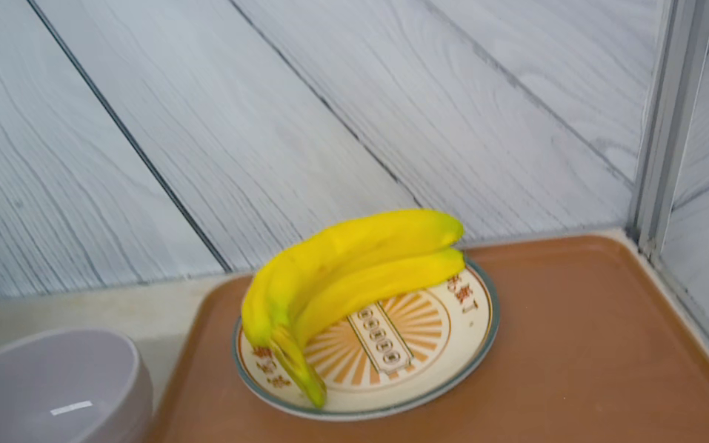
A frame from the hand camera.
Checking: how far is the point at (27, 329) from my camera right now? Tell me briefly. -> Approximately 485 mm.
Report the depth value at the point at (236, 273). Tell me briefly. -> About 514 mm.
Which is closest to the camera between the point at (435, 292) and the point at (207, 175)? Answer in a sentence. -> The closer one is the point at (435, 292).
